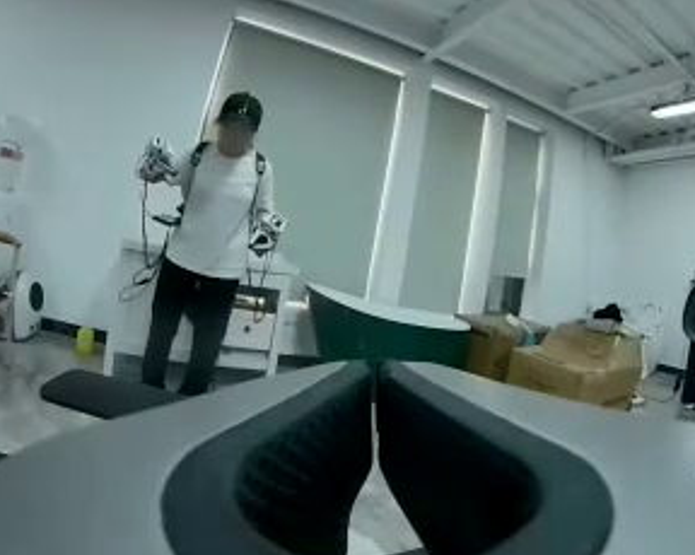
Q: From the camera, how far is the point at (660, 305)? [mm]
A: 4022 mm
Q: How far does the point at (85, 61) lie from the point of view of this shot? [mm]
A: 2350 mm
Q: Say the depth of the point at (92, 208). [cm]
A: 264.6 cm
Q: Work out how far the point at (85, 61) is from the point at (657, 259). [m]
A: 6.865 m
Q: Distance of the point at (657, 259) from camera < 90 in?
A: No
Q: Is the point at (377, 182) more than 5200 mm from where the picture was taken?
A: No
